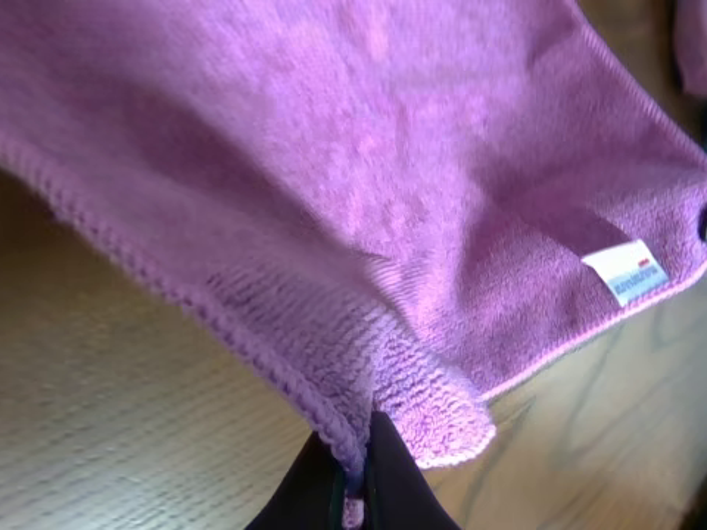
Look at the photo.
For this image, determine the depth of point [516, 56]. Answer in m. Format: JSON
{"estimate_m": 0.255}
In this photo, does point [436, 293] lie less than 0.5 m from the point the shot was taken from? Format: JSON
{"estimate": true}
